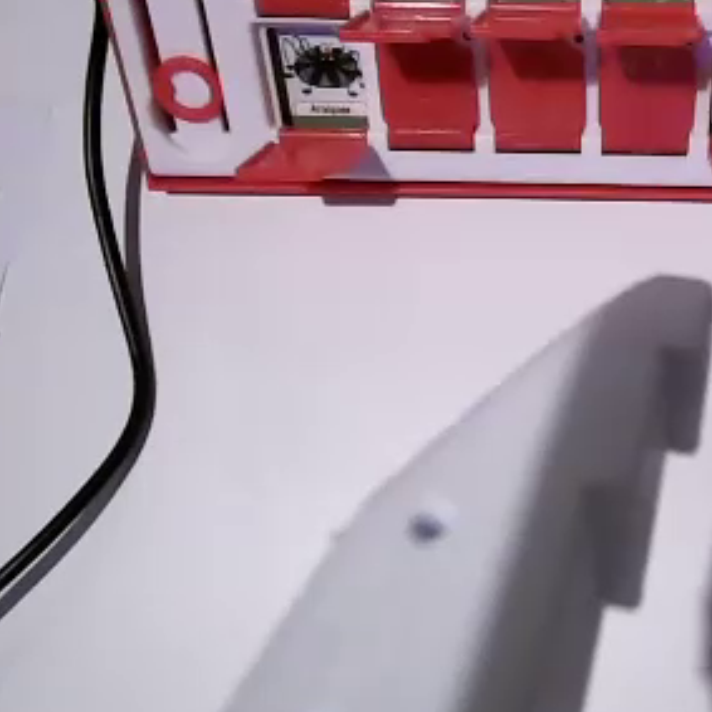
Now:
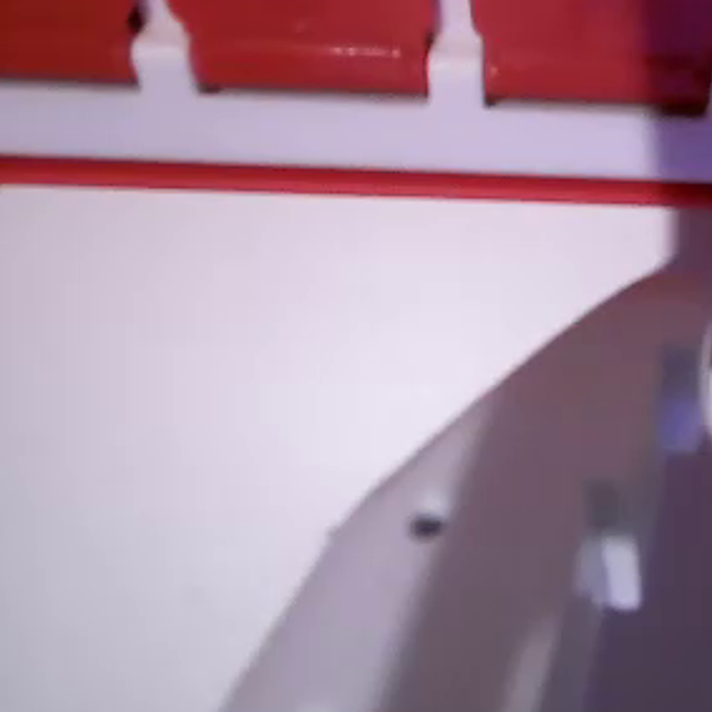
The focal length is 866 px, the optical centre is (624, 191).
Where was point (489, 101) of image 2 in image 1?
[604, 154]
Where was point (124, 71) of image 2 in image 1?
[469, 144]
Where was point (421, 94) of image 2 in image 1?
[578, 151]
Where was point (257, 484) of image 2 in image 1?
[509, 313]
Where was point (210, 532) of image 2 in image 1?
[490, 331]
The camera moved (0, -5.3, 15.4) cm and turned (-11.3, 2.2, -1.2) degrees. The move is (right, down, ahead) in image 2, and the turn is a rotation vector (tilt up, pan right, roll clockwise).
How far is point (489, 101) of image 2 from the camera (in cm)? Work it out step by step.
Match in image 1: (604, 154)
Lens distortion: small
Corrected for the turn = (604, 154) rotated by (11.3, -2.2, 1.2) degrees = (572, -22)
Shift in y = -22 − 101 = -123 px
Pixels from centre = -22 − 191 = -213 px
Depth = (focal length × move down − pixels from centre × move ahead) / shift = (866 × (-5.3) − (-213) × 15.4) / (-123) = (-4589.8 − (-3280.2)) / (-123) = -1309.6 / (-123) = 10.6 cm
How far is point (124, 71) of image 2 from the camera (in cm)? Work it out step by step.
Match in image 1: (469, 144)
Lens distortion: small
Corrected for the turn = (469, 144) rotated by (11.3, -2.2, 1.2) degrees = (432, -36)
Shift in x = 432 − 124 = 308 px
Pixels from centre = 432 − 624 = -192 px
Depth = (focal length × move right − pixels from centre × move ahead) / shift = (866 × 0 − (-192) × 15.4) / 308 = (0 − (-2956.8)) / 308 = 2956.8 / 308 = 9.6 cm
